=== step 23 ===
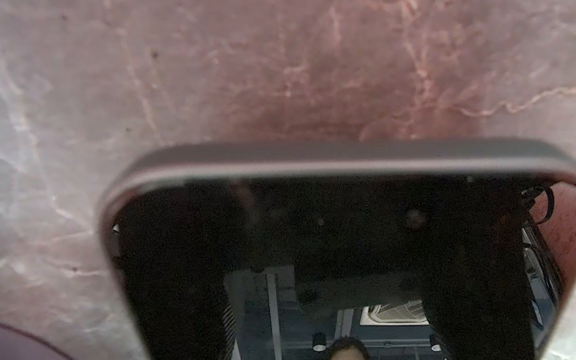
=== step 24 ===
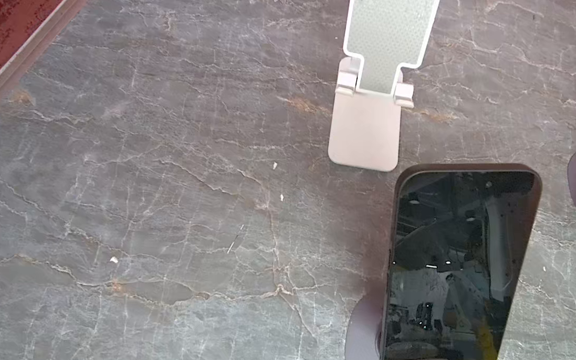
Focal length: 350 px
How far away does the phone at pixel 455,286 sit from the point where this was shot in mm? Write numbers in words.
One hundred seventy-three millimetres
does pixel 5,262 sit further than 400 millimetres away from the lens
No
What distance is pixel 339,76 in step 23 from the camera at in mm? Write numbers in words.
Sixty-nine millimetres
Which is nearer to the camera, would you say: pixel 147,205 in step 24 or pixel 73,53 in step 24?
Pixel 147,205 in step 24
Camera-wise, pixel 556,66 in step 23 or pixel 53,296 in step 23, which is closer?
Pixel 556,66 in step 23
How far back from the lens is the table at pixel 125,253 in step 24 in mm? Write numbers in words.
Three hundred eight millimetres
